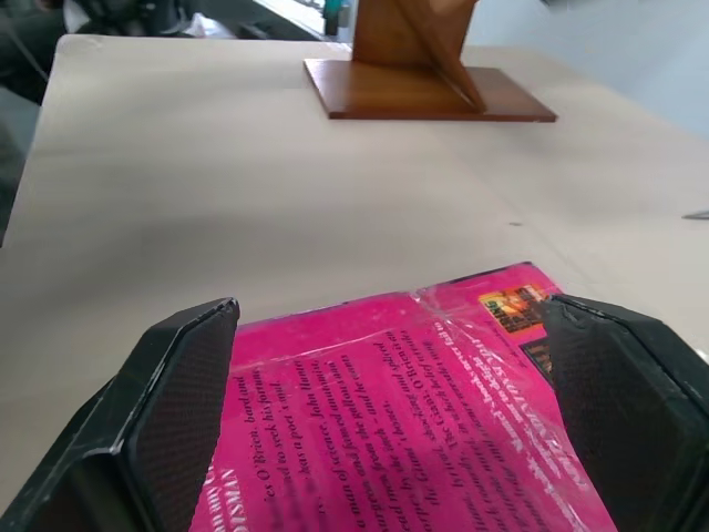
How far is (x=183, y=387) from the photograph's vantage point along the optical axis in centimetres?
7.0

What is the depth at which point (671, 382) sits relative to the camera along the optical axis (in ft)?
0.205

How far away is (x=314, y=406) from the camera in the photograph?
18.2 cm

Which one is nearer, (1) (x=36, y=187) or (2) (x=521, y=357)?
(2) (x=521, y=357)

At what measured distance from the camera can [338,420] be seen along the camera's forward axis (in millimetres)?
178

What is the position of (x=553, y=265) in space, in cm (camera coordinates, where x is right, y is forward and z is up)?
(14.4, 30.3, 0.1)

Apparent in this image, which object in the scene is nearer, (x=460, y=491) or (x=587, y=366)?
(x=587, y=366)

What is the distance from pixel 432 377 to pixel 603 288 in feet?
0.535

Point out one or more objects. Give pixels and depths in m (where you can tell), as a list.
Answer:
- pink book (422, 442): 0.175 m
- bookshelf (427, 68)

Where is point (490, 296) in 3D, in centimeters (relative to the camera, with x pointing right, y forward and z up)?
(8.0, 24.3, -1.6)

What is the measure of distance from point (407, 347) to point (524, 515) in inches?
3.27

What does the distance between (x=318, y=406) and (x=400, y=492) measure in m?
0.046

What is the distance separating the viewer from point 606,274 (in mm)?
300

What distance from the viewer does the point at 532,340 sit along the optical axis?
0.725 feet

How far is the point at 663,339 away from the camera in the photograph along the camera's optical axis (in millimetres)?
69

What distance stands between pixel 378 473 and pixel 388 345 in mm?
63

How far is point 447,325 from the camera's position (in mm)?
225
